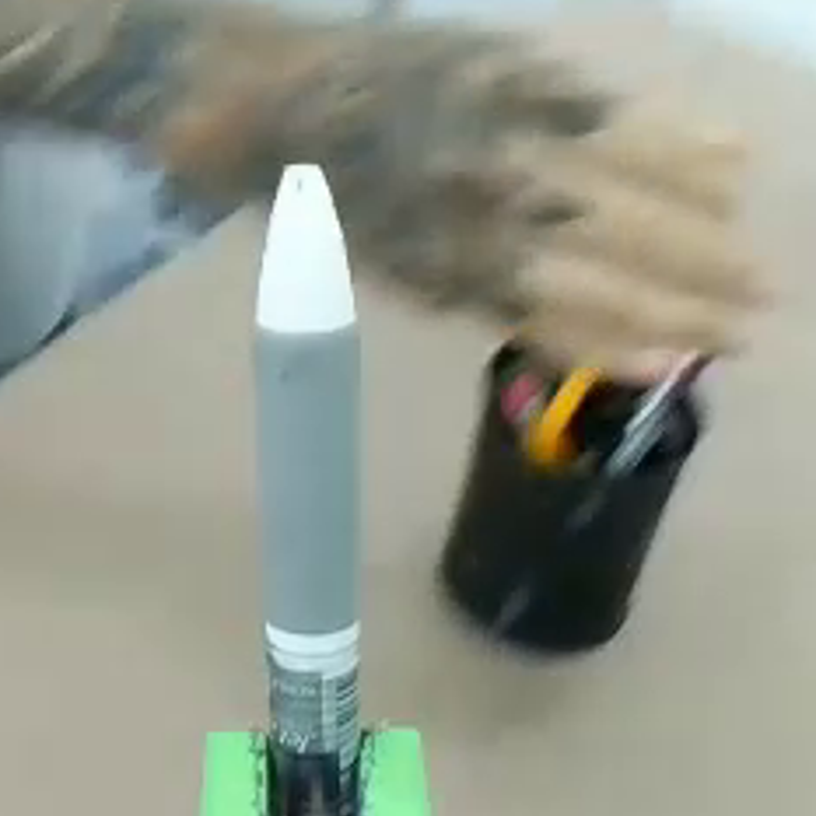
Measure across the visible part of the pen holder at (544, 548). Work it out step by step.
Actual size ≈ 7.2 cm
Opposite edges: (465, 484), (654, 536)
Apparent size = √((654 − 465)² + (536 − 484)²) = 196 px
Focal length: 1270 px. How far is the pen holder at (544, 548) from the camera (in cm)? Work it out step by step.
Depth = focal length × actual size ÷ apparent size = 1270 × 7.2 ÷ 196 = 46.7 cm
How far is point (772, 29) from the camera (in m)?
1.757
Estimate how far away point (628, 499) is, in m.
0.428
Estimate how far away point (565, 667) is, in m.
0.478
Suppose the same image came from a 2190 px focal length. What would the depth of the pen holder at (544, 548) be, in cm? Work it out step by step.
Depth = focal length × actual size ÷ apparent size = 2190 × 7.2 ÷ 196 = 80.4 cm
